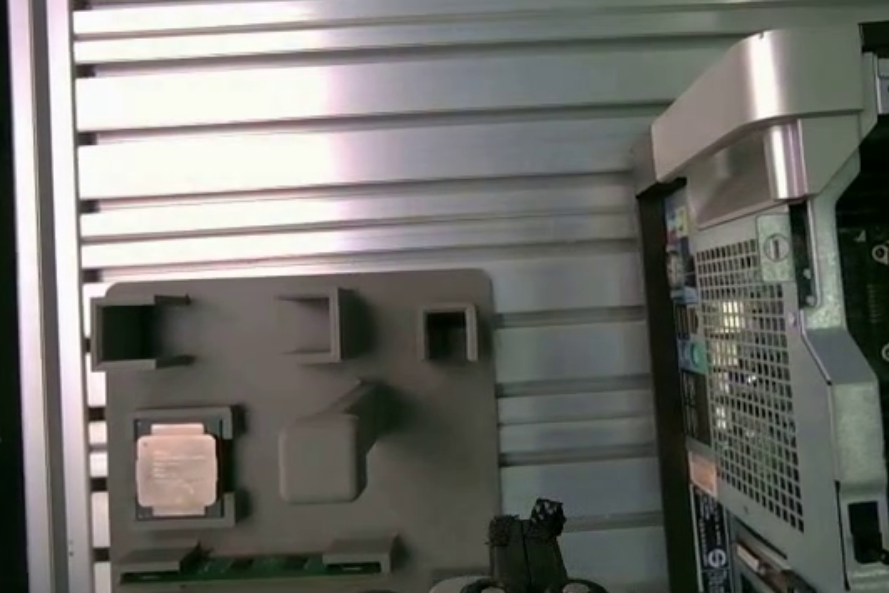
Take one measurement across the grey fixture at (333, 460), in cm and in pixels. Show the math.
Real span ~ 21.9 cm
Edge pixels: (110, 471), (498, 452)
Span in pixels = sqrt((498 - 110)**2 + (471 - 452)**2) = 388 px
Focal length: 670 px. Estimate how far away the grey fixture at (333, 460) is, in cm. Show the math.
Depth = focal length * real span / span in pixels = 670 * 21.9 / 388 = 37.8 cm
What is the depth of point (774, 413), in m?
0.255
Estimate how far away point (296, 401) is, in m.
0.372
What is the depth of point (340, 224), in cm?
38.3
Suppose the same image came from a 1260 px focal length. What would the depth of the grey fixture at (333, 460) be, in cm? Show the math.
Depth = focal length * real span / span in pixels = 1260 * 21.9 / 388 = 71.1 cm
